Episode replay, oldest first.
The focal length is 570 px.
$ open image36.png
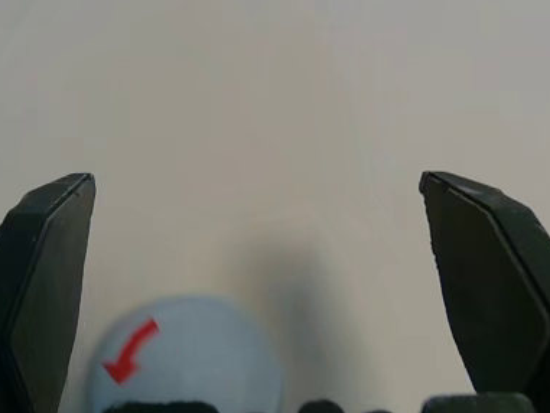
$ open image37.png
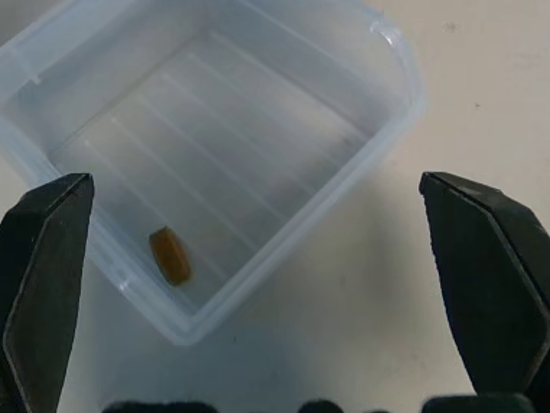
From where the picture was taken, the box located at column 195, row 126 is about 19.7 centimeters away.
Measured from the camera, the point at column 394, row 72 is 19.7 centimeters away.
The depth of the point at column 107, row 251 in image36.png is 16.7 centimeters.
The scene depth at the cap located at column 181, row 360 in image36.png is 14.0 centimeters.
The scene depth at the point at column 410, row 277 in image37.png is 16.6 centimeters.
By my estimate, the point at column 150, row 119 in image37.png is 20.1 centimeters from the camera.
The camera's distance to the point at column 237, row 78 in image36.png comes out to 21.4 centimeters.
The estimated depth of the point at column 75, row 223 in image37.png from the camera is 11.0 centimeters.
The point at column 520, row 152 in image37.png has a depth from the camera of 18.0 centimeters.
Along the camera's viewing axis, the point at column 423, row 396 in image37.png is 15.1 centimeters out.
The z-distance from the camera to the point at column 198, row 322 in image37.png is 16.0 centimeters.
